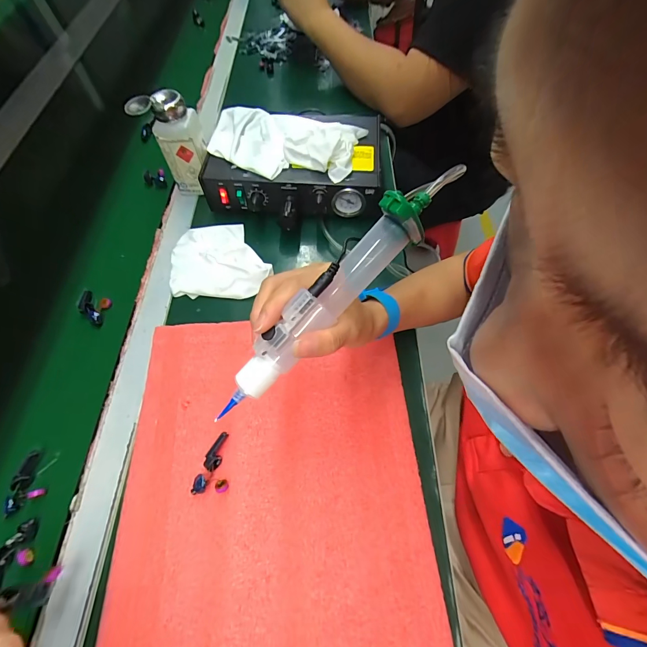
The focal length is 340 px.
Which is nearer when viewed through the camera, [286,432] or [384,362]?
[286,432]

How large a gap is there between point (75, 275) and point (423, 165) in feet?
3.762

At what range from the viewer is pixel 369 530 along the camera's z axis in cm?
29.2

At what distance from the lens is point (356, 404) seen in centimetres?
34.6

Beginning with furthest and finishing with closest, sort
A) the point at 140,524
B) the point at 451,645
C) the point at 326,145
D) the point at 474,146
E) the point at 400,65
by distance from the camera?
the point at 474,146 > the point at 400,65 > the point at 326,145 > the point at 140,524 > the point at 451,645

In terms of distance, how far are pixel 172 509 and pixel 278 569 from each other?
0.346 feet

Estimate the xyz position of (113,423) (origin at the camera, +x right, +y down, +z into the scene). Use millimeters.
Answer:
(-214, 102, 346)

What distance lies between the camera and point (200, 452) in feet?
1.056

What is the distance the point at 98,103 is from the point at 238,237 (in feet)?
4.384

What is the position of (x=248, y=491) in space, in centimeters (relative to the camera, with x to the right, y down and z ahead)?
(-6.8, 15.1, 30.8)

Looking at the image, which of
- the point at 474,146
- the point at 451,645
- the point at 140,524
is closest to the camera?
the point at 451,645

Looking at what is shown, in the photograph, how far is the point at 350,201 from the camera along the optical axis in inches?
17.81

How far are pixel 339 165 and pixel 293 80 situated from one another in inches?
14.73

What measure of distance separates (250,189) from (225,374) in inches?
9.61

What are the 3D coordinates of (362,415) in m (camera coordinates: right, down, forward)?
(0.039, 0.092, 0.341)

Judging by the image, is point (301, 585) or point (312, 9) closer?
point (301, 585)

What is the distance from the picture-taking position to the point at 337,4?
707 millimetres

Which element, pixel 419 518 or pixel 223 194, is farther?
pixel 223 194

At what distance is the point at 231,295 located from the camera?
41.6cm

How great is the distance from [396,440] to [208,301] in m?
0.269

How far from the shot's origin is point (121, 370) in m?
0.368

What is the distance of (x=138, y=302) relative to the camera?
0.413 metres

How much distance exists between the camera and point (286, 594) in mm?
273
